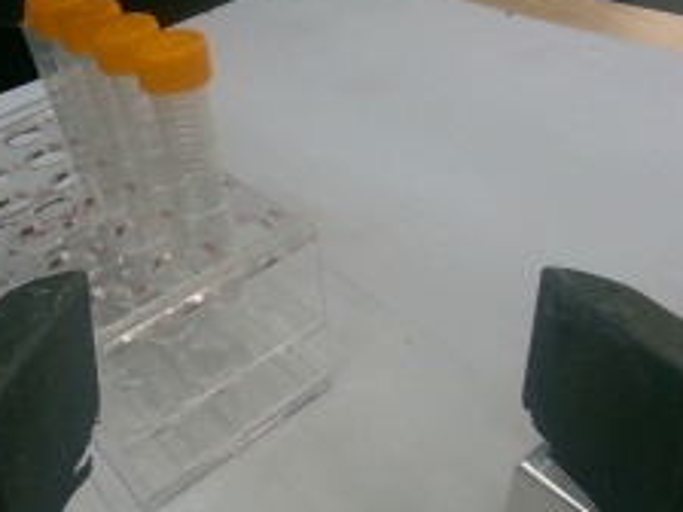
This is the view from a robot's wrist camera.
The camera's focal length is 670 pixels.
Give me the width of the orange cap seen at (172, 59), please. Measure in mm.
20 mm
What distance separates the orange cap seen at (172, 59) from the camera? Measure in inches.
6.9 in
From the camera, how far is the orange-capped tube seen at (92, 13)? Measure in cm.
20.7 cm
